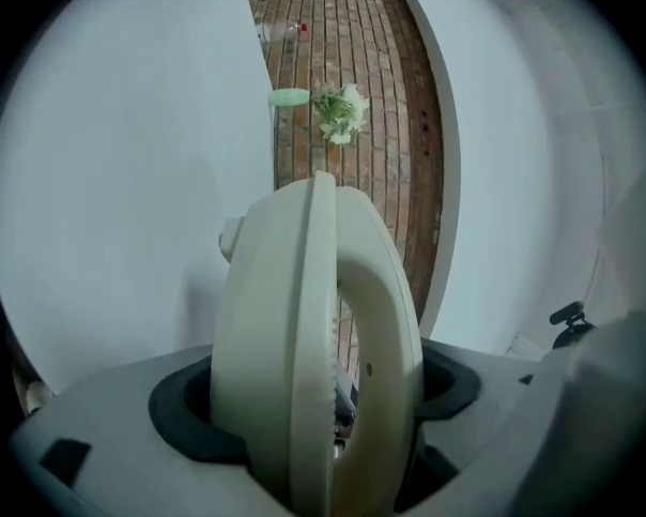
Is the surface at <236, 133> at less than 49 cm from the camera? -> yes
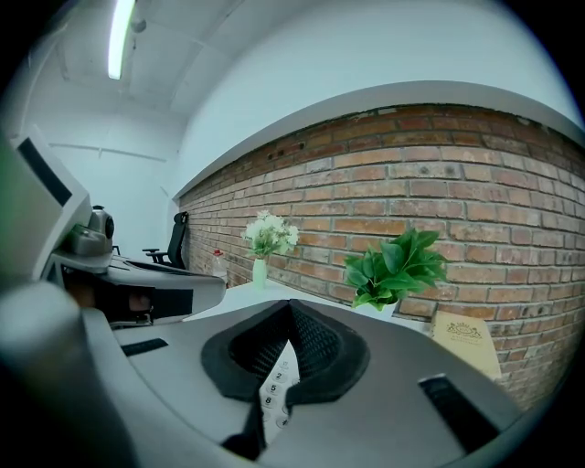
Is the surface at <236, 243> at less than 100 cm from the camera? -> yes
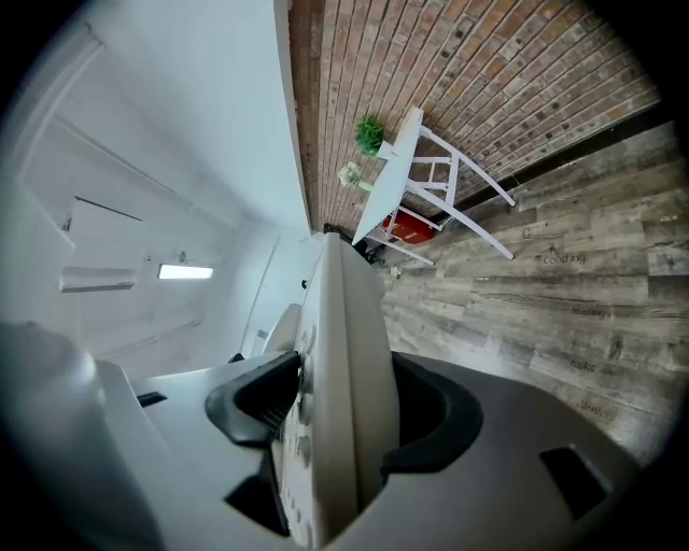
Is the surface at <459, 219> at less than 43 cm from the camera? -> no
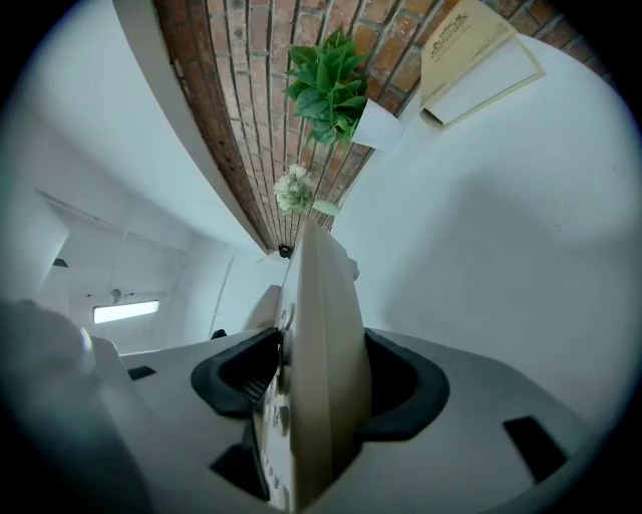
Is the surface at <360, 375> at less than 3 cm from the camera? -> no
